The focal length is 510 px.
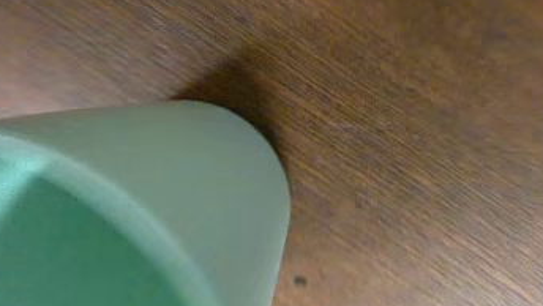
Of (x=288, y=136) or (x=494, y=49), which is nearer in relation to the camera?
(x=494, y=49)

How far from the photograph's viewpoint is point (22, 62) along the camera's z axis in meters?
0.171

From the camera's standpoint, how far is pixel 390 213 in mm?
151

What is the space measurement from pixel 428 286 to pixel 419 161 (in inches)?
1.61

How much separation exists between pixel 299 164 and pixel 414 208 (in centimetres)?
3.7

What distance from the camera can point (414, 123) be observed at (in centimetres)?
14.3

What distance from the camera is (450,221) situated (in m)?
0.147

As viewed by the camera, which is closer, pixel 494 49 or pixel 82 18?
pixel 494 49

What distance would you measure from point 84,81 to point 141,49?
0.022 m

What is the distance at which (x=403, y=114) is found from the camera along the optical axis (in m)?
0.143

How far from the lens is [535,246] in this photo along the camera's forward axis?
14.2cm

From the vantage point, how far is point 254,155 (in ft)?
0.469

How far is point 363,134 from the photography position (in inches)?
5.81

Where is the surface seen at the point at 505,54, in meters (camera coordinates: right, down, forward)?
(0.062, -0.026, 0.132)

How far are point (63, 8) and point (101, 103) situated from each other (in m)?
0.029

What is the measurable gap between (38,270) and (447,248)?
0.115m

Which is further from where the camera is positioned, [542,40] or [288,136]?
[288,136]

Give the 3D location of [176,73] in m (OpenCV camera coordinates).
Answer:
(-0.028, -0.023, 0.158)

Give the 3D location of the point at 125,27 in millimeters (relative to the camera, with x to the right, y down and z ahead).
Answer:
(-42, -36, 159)

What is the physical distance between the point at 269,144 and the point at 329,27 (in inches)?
1.51

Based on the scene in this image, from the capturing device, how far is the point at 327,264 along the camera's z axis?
161mm
